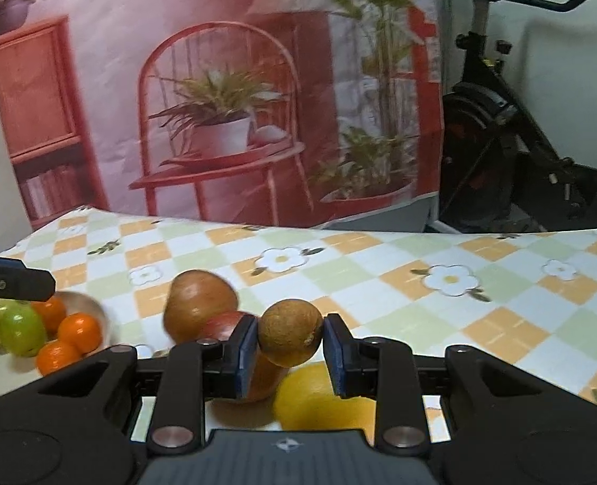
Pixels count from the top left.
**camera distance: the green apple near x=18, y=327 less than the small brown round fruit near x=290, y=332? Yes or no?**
no

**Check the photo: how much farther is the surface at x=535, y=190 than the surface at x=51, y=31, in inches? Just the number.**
15.3

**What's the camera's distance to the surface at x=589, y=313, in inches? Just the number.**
10.8

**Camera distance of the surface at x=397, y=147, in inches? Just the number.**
45.8

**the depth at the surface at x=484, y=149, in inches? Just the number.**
45.0

